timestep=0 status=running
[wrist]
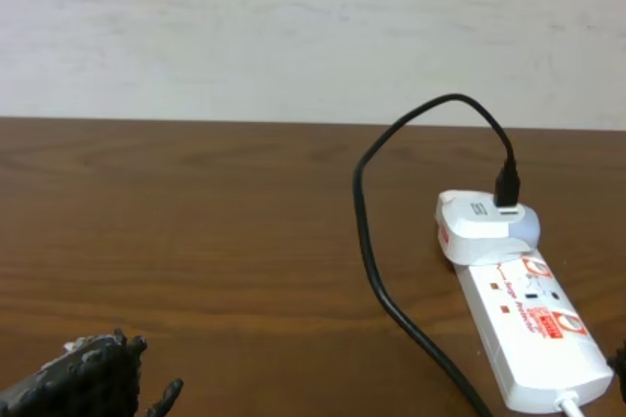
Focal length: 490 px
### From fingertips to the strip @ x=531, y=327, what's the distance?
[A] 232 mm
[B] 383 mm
A

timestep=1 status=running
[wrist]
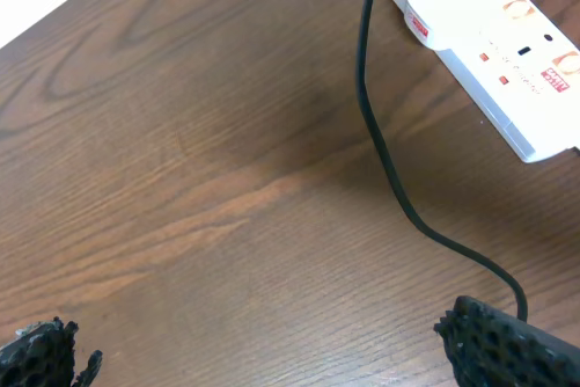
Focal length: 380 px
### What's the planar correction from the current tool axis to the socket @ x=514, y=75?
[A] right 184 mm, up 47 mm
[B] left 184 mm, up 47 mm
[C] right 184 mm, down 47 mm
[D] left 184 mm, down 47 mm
A

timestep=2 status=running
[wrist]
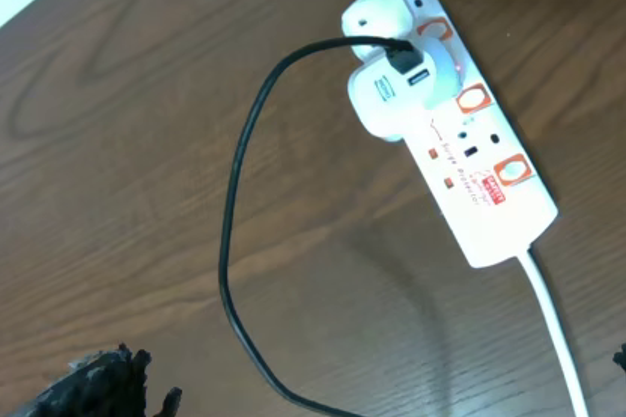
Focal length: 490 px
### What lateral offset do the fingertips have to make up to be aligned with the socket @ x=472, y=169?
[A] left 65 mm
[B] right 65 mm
B

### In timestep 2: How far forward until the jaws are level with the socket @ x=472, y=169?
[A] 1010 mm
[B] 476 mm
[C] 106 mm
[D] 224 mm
D

